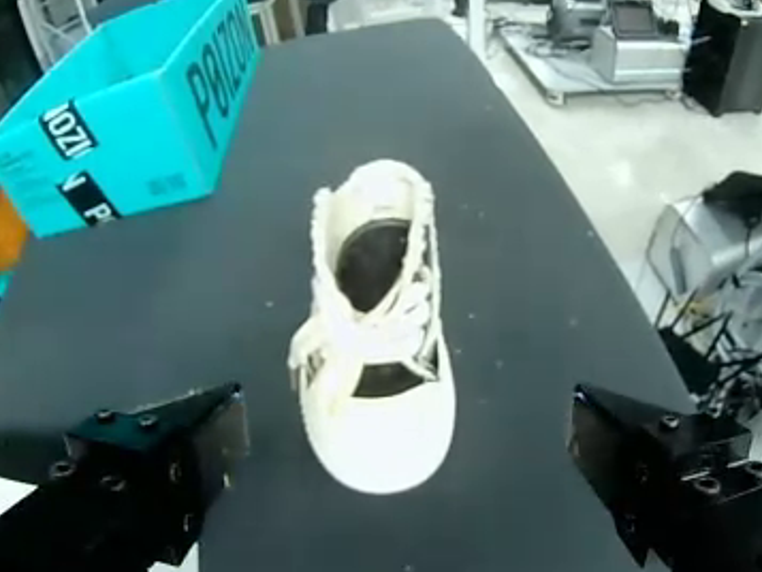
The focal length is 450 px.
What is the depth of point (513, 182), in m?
0.438
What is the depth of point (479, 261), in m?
0.372
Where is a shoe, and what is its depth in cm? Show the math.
Location: (376, 331)
Edges: (290, 337), (441, 320)
Apparent span = √((441 − 290)² + (337 − 320)²) = 152 px
Real span ≈ 8.9 cm
Depth = focal length × real span / apparent span = 450 × 8.9 / 152 = 26.3 cm
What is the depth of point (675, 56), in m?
1.759
